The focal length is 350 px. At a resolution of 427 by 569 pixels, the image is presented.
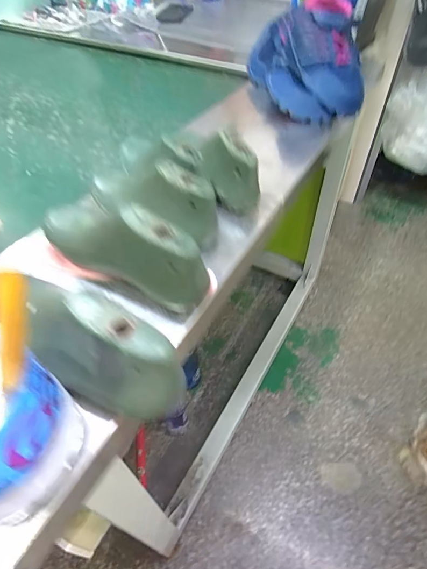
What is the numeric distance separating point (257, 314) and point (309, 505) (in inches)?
24.78

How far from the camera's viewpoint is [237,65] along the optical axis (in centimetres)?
88.2

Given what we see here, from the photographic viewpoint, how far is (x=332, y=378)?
1.057m

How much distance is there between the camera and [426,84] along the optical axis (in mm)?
1242

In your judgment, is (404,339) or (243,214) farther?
(404,339)

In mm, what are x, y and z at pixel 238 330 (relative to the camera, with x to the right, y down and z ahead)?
(91, 166, 1206)

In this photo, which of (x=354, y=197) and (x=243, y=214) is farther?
(x=354, y=197)

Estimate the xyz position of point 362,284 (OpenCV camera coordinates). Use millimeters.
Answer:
(598, 5, 1343)

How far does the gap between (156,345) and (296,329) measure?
1032mm

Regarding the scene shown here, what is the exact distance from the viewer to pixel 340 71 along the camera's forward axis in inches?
25.25

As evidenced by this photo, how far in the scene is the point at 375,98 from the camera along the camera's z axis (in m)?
1.401

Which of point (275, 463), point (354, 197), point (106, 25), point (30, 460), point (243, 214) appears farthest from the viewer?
point (354, 197)

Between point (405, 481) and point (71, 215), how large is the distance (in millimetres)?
980

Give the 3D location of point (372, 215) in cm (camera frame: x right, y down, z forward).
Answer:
(77.6, -33.1, 165.6)

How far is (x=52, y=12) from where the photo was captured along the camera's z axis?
121.6cm

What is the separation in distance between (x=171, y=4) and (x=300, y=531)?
65.23 inches

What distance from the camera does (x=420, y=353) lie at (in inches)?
44.41

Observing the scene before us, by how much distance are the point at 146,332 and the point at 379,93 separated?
61.68 inches

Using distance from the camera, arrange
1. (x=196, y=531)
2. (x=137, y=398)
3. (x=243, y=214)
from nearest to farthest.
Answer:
(x=137, y=398), (x=243, y=214), (x=196, y=531)

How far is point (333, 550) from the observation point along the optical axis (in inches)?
29.61

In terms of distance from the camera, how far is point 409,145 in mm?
1372

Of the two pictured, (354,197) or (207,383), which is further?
(354,197)

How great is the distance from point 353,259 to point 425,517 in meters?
0.940
